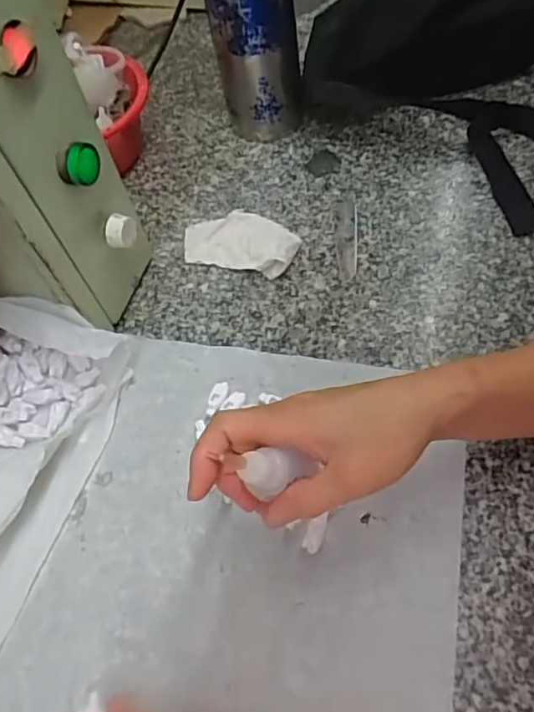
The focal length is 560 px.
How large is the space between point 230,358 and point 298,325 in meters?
0.064

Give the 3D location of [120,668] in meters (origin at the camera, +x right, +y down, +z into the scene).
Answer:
(-0.089, 0.191, 0.350)

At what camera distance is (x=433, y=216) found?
516 millimetres

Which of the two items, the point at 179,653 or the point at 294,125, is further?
the point at 294,125

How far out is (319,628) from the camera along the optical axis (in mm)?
348

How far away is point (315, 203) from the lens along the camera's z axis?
54.2 cm

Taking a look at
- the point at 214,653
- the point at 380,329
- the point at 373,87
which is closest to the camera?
the point at 214,653

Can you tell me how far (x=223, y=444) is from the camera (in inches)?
11.54

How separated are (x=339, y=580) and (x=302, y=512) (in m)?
0.098

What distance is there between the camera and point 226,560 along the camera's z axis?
0.378m

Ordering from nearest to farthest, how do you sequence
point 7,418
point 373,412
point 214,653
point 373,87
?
point 373,412
point 214,653
point 7,418
point 373,87

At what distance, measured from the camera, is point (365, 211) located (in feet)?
1.732

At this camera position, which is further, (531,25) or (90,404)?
(531,25)

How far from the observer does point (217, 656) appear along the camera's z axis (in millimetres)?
348

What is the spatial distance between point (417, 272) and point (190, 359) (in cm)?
20.8

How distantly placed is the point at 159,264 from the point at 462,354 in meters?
0.282

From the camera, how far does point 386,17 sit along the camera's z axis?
1.737 feet

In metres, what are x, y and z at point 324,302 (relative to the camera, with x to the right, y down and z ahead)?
(0.049, -0.045, 0.478)

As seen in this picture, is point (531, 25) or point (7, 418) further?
point (531, 25)

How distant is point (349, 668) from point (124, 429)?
0.230m

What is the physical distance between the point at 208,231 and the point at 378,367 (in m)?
0.213

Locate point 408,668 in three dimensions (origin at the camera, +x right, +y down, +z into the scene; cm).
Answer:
(8.4, 18.5, 33.3)

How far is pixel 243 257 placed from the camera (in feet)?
1.655
